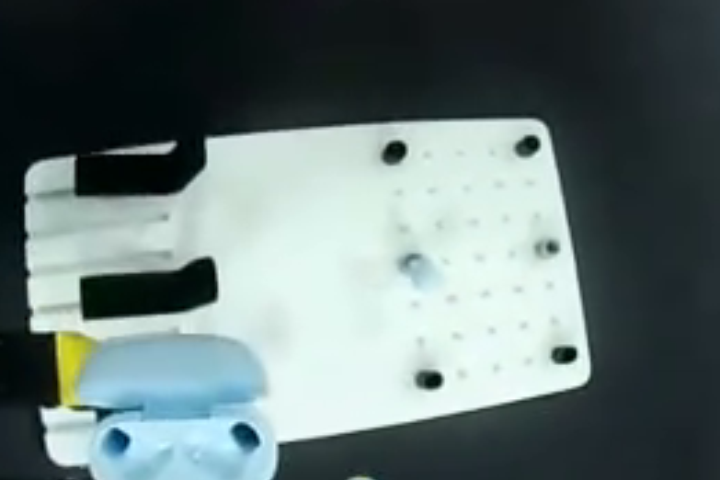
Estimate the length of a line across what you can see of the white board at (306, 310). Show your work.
Physical size ≈ 15.8 cm
Endpoints: (284, 132), (322, 433)
Size in the image = √((322 − 284)² + (433 − 132)²) = 303 px
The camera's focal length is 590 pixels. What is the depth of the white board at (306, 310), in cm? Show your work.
Distance from the camera = focal length × physical size ÷ size in the image = 590 × 15.8 ÷ 303 = 30.8 cm
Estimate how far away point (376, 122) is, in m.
0.32
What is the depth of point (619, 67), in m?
0.36
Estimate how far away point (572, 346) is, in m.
0.31
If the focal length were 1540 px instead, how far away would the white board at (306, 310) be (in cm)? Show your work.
Distance from the camera = focal length × physical size ÷ size in the image = 1540 × 15.8 ÷ 303 = 80.3 cm
